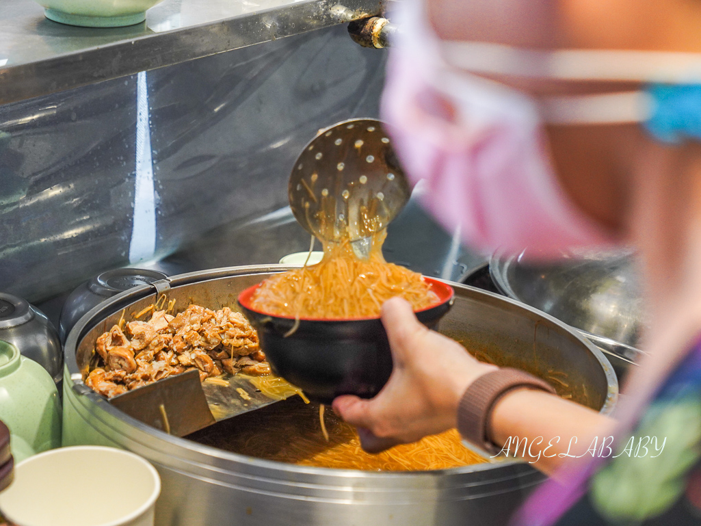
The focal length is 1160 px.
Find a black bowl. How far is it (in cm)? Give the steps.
Location: (334, 348)
Endpoints: (265, 354), (449, 308)
Size in the image = √((449 − 265)² + (354 − 308)²) = 190 px
True size ≈ 13.0 cm
Distance from the camera = focal length × true size ÷ size in the image = 1160 × 13.0 ÷ 190 = 79.4 cm
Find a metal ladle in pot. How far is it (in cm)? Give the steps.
Location: (347, 182)
Endpoints: (319, 238), (378, 122)
Size in the image = √((378 − 319)² + (238 − 122)²) = 130 px
True size ≈ 9.5 cm
Distance from the camera = focal length × true size ÷ size in the image = 1160 × 9.5 ÷ 130 = 84.8 cm
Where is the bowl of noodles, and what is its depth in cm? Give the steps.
Location: (337, 321)
Endpoints: (260, 341), (452, 291)
Size in the image = √((452 − 260)² + (341 − 291)²) = 198 px
True size ≈ 13.9 cm
Distance from the camera = focal length × true size ÷ size in the image = 1160 × 13.9 ÷ 198 = 81.4 cm
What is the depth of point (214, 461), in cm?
75.5
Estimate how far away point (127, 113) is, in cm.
127.0
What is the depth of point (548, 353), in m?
0.977
